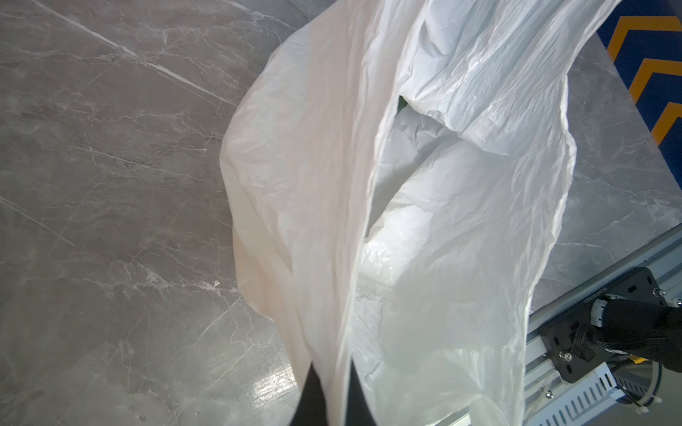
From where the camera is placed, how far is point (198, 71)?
1.031ft

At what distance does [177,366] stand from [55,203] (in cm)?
22.0

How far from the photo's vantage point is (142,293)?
0.873ft

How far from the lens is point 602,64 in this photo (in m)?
0.417

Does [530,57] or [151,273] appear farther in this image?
[151,273]

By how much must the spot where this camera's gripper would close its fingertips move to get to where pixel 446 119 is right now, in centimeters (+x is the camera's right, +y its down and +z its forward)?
(10.9, -13.1, 13.6)

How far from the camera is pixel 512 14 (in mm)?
159

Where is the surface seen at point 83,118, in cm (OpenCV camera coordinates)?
(-30.0, -10.2, 28.6)

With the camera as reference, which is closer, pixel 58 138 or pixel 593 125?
pixel 58 138

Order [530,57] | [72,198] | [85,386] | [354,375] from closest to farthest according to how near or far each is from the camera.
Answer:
1. [354,375]
2. [530,57]
3. [85,386]
4. [72,198]

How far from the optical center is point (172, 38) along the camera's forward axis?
0.317 m

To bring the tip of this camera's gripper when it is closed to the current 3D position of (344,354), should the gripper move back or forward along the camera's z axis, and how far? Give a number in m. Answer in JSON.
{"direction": "back", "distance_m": 0.017}

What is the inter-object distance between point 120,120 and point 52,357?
0.252 metres

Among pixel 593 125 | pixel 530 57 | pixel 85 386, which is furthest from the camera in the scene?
pixel 593 125

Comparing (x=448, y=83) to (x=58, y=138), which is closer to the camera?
(x=448, y=83)

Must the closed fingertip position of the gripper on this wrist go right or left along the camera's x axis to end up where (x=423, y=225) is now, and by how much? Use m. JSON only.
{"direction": "right", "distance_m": 0.104}

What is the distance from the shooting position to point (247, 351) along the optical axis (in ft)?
0.888

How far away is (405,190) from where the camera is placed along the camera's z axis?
27.7 cm

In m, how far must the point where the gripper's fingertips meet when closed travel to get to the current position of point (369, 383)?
0.183

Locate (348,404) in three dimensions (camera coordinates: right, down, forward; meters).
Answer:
(0.004, 0.049, 0.064)

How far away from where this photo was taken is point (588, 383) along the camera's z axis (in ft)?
1.045

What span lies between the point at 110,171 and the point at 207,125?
0.395 feet

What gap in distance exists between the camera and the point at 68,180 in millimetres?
274

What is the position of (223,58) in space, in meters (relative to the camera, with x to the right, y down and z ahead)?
(-0.147, -0.190, 0.322)

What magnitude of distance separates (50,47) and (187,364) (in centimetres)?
39.7

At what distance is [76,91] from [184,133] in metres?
0.135

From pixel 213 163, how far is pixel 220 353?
209 millimetres
